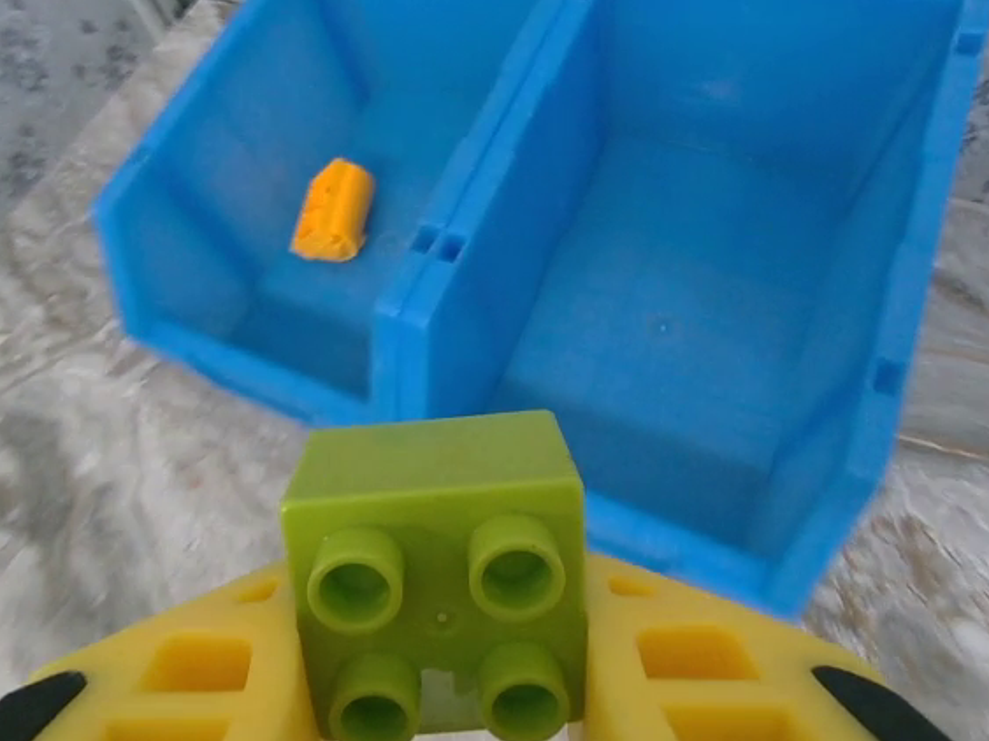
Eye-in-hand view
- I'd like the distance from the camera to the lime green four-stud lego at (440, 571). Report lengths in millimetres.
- 73 mm
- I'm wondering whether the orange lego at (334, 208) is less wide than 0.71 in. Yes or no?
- no
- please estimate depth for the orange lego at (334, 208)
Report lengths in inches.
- 14.3 in
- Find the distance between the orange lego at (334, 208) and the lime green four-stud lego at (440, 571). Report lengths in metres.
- 0.310 m
